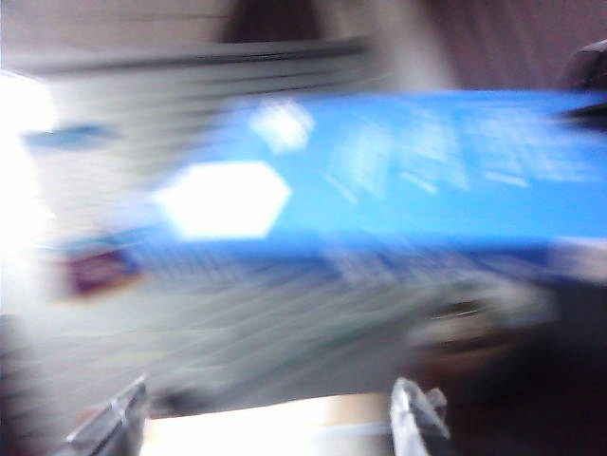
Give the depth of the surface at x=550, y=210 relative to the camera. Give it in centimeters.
Maybe 23.1 cm.

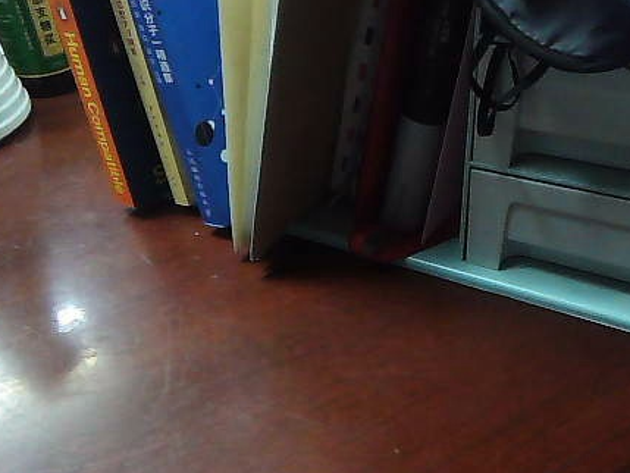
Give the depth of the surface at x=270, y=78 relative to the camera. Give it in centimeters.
Maybe 30.3 cm.

